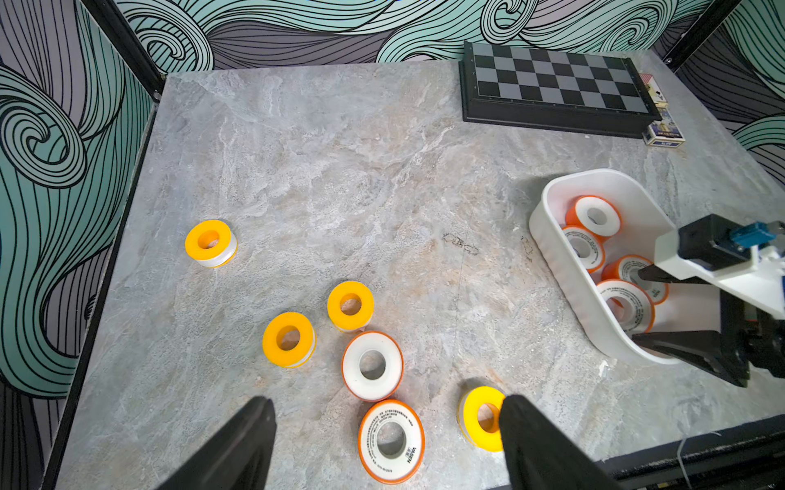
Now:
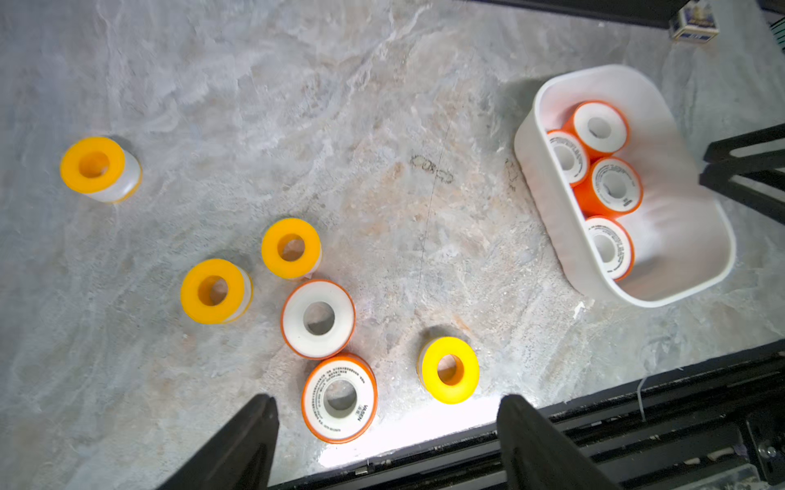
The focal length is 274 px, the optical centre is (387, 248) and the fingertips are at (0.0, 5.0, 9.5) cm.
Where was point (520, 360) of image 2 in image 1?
[553, 414]
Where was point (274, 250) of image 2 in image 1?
[337, 306]
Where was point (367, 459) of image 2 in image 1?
out of view
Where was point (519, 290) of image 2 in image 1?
[544, 348]
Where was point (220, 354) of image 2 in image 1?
[286, 395]
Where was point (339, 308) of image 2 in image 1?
[389, 357]
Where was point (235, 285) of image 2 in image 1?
[306, 334]
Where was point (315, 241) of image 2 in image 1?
[370, 300]
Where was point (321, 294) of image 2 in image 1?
[375, 343]
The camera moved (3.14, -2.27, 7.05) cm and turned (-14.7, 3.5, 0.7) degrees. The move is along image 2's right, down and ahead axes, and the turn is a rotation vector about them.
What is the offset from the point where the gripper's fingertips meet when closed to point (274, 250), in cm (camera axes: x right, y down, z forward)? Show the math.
Same point in image 1: (337, 306)
Lens distortion: small
Without the rotation = (337, 306) rotated by (14.7, -3.5, -0.7) degrees = (321, 236)
Shift in x = 321 - 274 = 47 px
Pixels from centre = 321 - 387 = -66 px
Depth = (focal length · move right - pixels from centre · move ahead) / shift = (274 · 3.14 - (-66) · 7.05) / 47 = (860.36 - (-465.3)) / 47 = 1325.66 / 47 = 28.2 cm
Right of the camera = (x - centre x) · depth / focal length = (274 - 387) · 28.2 / 274 = -11.6 cm
Down from the camera = (y - centre y) · depth / focal length = (250 - 248) · 28.2 / 274 = 0.2 cm
From the fingertips = (right, down, depth) - fingertips = (-11.6, 0.2, 28.2) - (0.0, 5.0, 9.5) = (-11.6, -4.8, 18.7) cm
Between the fingers? no
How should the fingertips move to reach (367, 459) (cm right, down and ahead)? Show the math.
Same point in image 1: out of view, so can't triangulate
Estimated depth ≈ 27.4 cm
Right of the camera ≈ -2.0 cm
Down from the camera ≈ 19.8 cm
From the fingertips = (right, down, depth) - fingertips = (-2.0, 19.8, 27.4) - (0.0, 5.0, 9.5) = (-2.0, 14.8, 17.9) cm
Between the fingers? no
